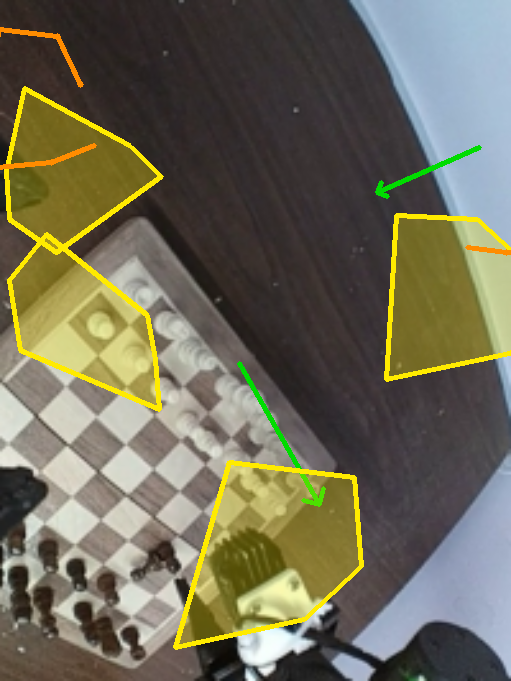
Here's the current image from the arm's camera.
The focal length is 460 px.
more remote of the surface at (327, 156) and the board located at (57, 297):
surface at (327, 156)
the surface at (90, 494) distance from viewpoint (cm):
30.4
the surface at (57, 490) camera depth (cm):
29.1
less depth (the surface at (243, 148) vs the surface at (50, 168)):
surface at (50, 168)
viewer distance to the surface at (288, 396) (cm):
40.7
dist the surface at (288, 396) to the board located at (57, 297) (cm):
22.0
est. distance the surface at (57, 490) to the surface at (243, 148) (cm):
29.6
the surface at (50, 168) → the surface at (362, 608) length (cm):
62.0
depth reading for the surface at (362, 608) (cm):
53.8
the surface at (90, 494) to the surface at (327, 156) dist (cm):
34.2
